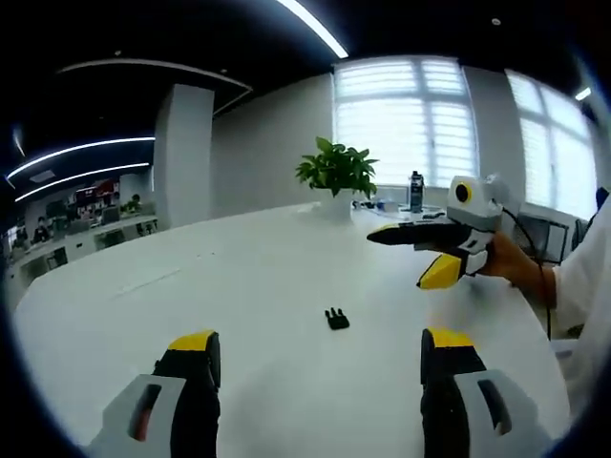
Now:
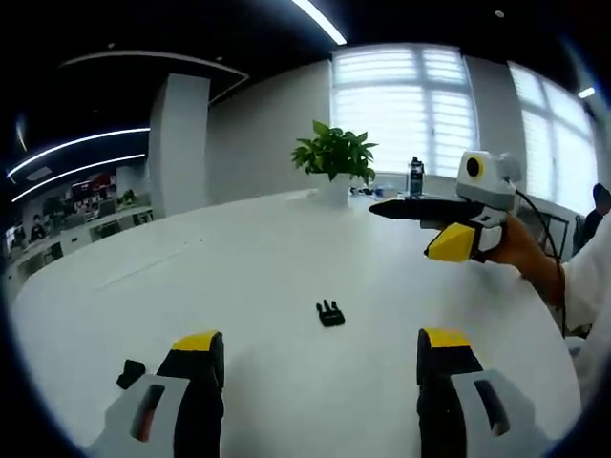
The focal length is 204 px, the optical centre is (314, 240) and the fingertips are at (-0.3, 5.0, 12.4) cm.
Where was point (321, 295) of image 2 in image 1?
[327, 303]
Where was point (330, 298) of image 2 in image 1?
[336, 306]
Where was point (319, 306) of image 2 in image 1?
[327, 313]
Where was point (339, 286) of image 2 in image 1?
[343, 295]
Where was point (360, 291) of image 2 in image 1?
[362, 300]
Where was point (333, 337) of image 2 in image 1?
[339, 340]
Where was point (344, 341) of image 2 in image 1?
[349, 343]
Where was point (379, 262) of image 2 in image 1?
[379, 274]
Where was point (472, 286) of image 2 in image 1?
[465, 295]
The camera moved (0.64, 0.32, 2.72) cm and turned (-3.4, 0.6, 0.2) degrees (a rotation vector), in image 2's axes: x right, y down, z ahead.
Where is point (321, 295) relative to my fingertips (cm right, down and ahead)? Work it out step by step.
Match in image 1: (327, 303)
Lens distortion: small
Corrected for the turn = (327, 303) rotated by (3.4, -0.6, -0.2) degrees = (325, 290)
Parallax in y = 290 - 295 = -5 px, too small to triangulate
Depth ~ 20.0 cm
Right of the camera = (x - centre x) * depth / focal length = (321 - 314) * 20.0 / 204 = 0.7 cm
Down from the camera = (y - centre y) * depth / focal length = (295 - 240) * 20.0 / 204 = 5.4 cm
Offset = (right, down, depth) - fingertips = (0.7, 5.4, 20.0) - (-0.3, 5.0, 12.4) = (1.0, 0.4, 7.6) cm
Between the fingers? no
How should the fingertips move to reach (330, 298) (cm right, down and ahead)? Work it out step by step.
Match in image 1: (336, 306)
Lens distortion: small
Corrected for the turn = (336, 306) rotated by (3.4, -0.6, -0.2) degrees = (334, 293)
Parallax in y = 293 - 298 = -5 px, too small to triangulate
Depth ~ 19.4 cm
Right of the camera = (x - centre x) * depth / focal length = (330 - 314) * 19.4 / 204 = 1.5 cm
Down from the camera = (y - centre y) * depth / focal length = (298 - 240) * 19.4 / 204 = 5.5 cm
Offset = (right, down, depth) - fingertips = (1.5, 5.5, 19.4) - (-0.3, 5.0, 12.4) = (1.8, 0.5, 7.0) cm
Between the fingers? no
